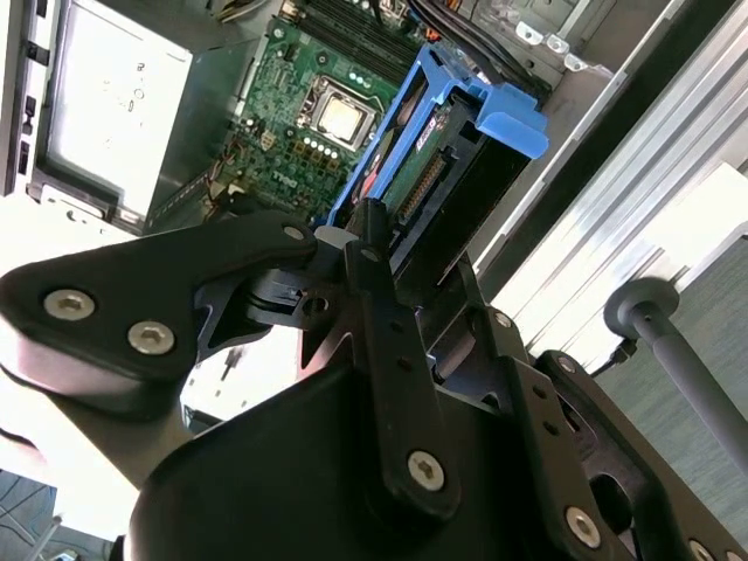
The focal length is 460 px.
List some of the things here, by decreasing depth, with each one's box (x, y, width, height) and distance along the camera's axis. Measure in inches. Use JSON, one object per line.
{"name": "gray metal pole", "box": [629, 303, 119, 173], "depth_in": 18.7}
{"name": "green motherboard", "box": [217, 18, 182, 203], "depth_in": 17.1}
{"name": "silver CPU processor", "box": [299, 75, 79, 77], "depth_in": 16.9}

